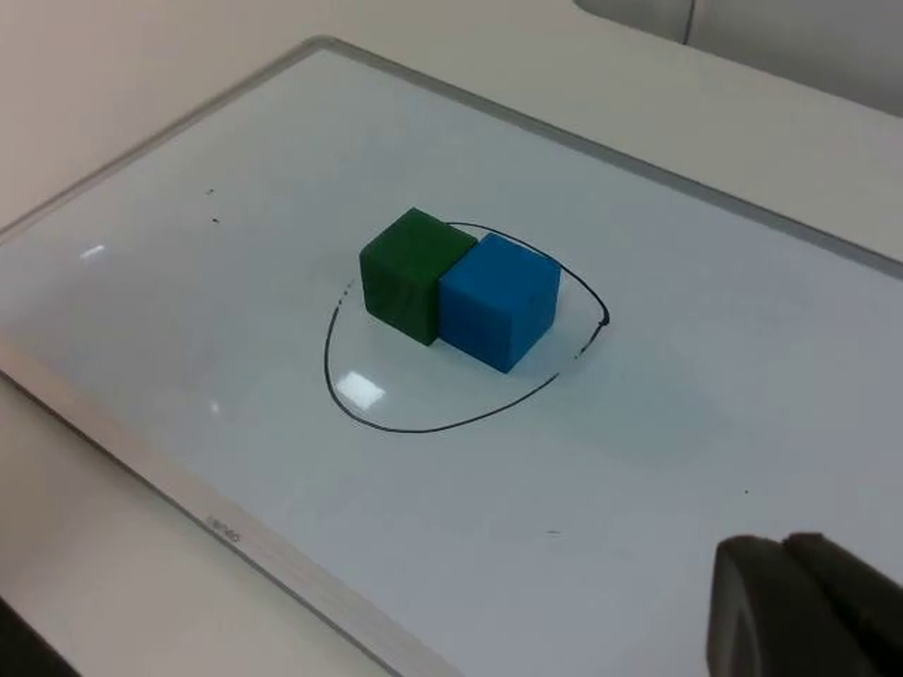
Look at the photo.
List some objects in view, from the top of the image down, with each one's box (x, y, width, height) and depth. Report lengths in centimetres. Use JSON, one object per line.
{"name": "whiteboard", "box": [0, 44, 903, 633], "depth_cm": 53.0}
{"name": "green cube", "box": [360, 209, 117, 137], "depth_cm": 47.6}
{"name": "blue cube", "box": [439, 234, 121, 138], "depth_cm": 45.9}

